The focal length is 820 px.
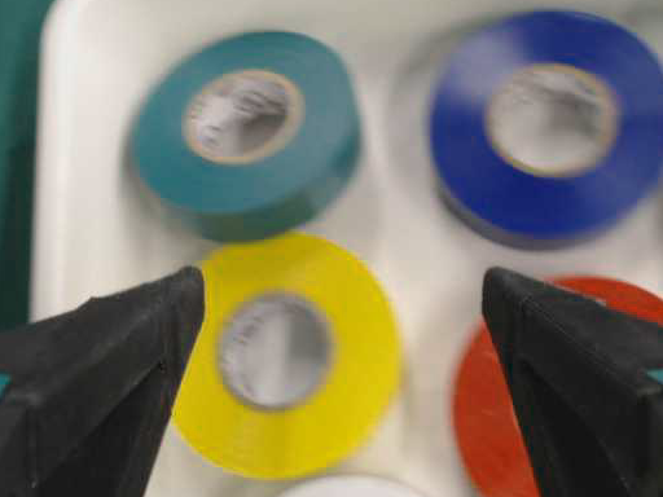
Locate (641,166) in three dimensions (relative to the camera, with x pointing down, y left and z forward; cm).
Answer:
(-2.4, -8.9, 23.9)

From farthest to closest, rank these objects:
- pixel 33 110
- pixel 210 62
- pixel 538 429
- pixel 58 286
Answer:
pixel 33 110
pixel 210 62
pixel 58 286
pixel 538 429

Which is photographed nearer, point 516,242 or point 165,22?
point 516,242

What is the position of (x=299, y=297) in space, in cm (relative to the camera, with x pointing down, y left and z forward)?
(1.4, 0.9, 24.5)

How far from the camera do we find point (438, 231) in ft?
0.86

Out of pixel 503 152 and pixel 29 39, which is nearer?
pixel 503 152

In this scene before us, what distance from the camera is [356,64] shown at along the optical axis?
0.934ft

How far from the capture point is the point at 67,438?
110mm

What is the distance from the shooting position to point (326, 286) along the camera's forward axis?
0.800 ft

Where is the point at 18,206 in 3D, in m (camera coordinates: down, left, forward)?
(-0.015, 0.112, 0.293)

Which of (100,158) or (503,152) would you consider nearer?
(503,152)

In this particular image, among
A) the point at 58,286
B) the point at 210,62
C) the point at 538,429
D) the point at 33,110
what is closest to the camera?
the point at 538,429

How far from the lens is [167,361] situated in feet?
0.49

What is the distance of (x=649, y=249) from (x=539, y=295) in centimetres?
13.1

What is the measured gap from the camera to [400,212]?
266mm

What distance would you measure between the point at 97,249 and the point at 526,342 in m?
0.16

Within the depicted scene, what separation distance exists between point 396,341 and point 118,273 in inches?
3.70

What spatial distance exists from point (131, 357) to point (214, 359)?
0.12 m

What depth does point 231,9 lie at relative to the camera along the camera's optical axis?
0.922 ft

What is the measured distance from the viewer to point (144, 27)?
0.28 m

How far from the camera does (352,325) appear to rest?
0.24 meters

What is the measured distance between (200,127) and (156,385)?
124 mm

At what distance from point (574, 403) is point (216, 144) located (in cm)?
16.0
